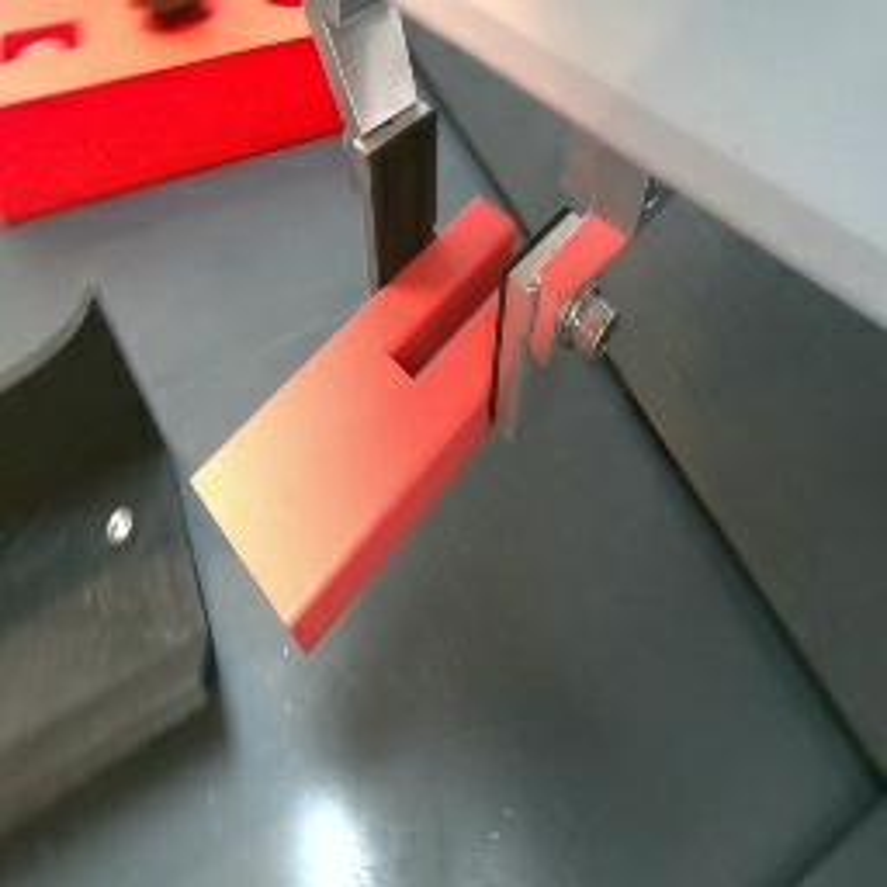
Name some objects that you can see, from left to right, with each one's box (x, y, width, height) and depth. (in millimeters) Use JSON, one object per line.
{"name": "red block with cutouts", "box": [0, 0, 340, 222], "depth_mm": 287}
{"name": "black curved bracket", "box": [0, 295, 208, 533], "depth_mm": 205}

